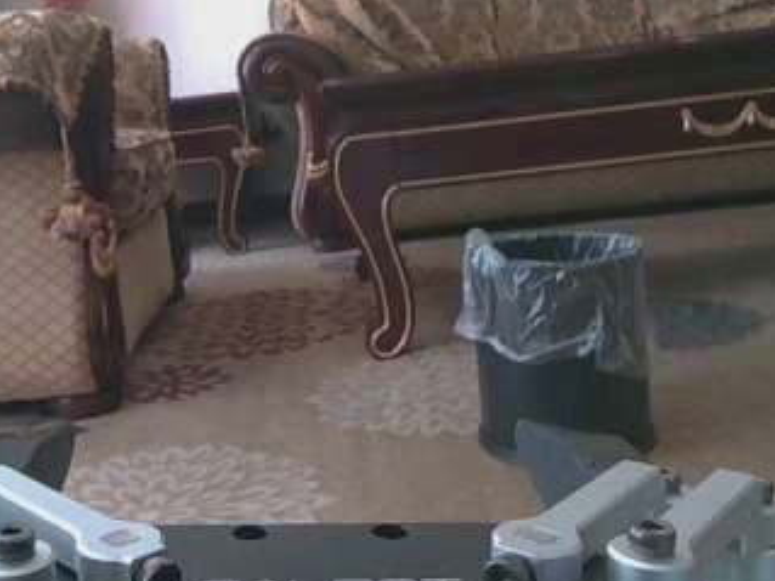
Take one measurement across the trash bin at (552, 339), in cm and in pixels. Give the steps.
True size ≈ 20.4 cm
Edges: (475, 341), (645, 338)
Size in pixels = √((645 - 475)² + (341 - 338)²) = 170 px
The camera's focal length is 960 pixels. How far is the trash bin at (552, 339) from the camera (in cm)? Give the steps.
Depth = focal length × true size / size in pixels = 960 × 20.4 / 170 = 115.2 cm
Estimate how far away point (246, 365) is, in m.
1.825
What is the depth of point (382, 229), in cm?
171.4
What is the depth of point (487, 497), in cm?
114.2
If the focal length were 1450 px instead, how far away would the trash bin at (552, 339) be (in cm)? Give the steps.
Depth = focal length × true size / size in pixels = 1450 × 20.4 / 170 = 174.0 cm
